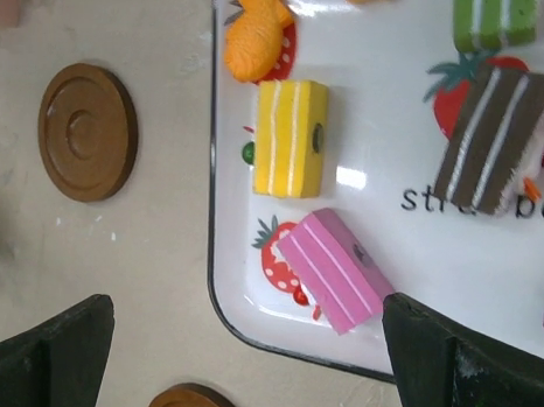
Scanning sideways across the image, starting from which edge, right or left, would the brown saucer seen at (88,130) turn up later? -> right
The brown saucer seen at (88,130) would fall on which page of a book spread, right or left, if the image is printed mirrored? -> right
